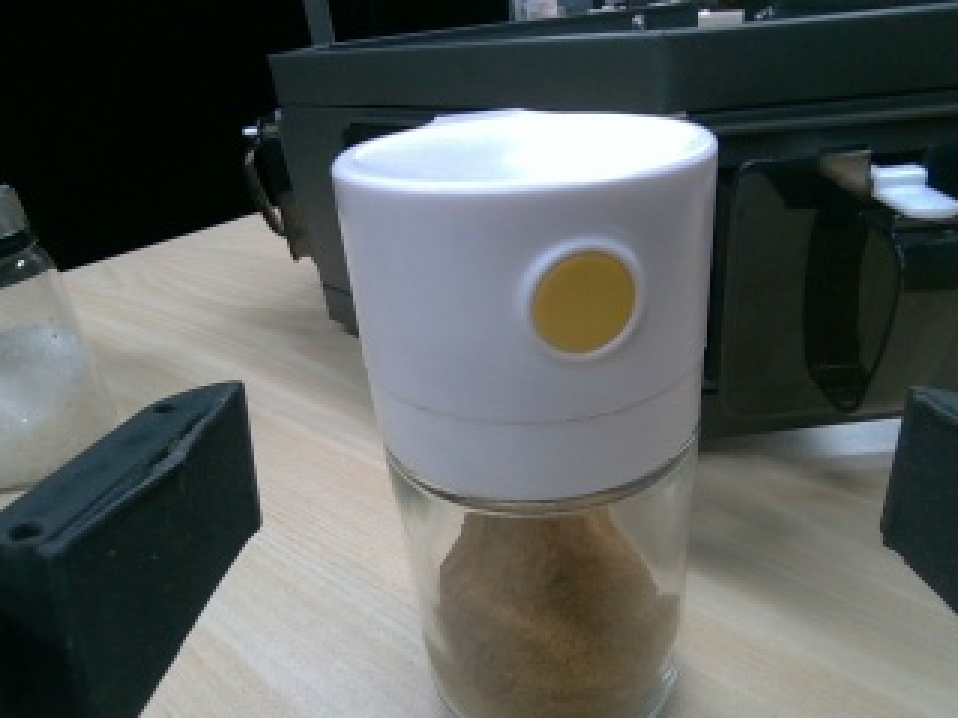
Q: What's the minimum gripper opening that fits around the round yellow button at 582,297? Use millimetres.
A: ~13 mm
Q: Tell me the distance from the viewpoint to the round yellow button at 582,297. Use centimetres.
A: ~8.4 cm
